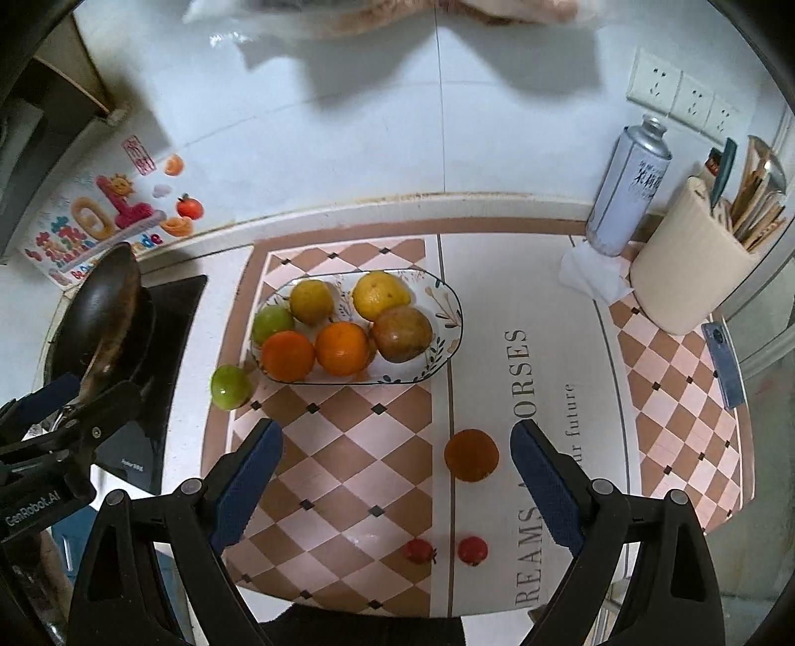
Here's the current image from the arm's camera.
Q: To get the green fruit at (230, 386) out of the picture by the shortest sideways route, do I slide it left or right?
A: left
Q: After rotating this photo by 360 degrees, is the brownish fruit at (401, 330) to the left or right of the green fruit at (230, 386)?
A: right
